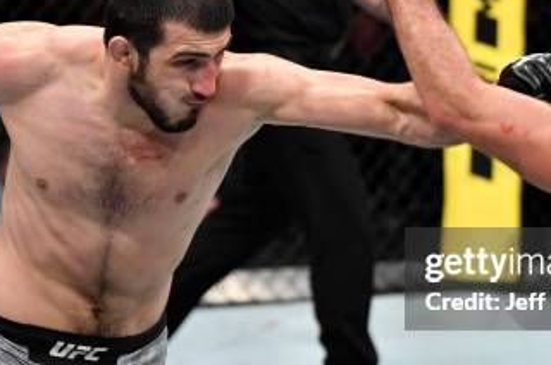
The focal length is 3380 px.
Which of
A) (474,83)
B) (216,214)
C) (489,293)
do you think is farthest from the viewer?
(489,293)

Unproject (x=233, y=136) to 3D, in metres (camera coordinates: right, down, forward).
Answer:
(-0.07, -0.08, 5.57)

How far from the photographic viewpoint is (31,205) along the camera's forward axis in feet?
18.5

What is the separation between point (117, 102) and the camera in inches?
216

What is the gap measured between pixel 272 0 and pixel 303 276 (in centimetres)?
299

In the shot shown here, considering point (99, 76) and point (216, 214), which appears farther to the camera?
point (216, 214)

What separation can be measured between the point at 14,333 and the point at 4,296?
0.27 feet

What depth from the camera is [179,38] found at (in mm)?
5188

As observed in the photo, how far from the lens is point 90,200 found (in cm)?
558

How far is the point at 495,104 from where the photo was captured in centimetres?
493

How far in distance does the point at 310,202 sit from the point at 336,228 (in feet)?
0.28

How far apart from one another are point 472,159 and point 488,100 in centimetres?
496

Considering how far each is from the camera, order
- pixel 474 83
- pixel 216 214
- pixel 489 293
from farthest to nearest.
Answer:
pixel 489 293, pixel 216 214, pixel 474 83

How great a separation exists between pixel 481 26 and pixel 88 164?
14.3 feet

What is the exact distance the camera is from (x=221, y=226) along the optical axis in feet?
26.6

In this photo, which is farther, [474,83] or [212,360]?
[212,360]

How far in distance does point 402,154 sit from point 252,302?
1270 mm

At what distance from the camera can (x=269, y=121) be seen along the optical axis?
560 cm

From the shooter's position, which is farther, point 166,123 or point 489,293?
point 489,293

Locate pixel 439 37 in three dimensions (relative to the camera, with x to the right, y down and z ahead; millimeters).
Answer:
(244, -216, 5012)

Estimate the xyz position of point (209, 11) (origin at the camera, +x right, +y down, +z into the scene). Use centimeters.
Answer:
(-10, -26, 520)

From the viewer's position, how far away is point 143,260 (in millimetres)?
5660

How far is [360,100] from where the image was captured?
5432 mm
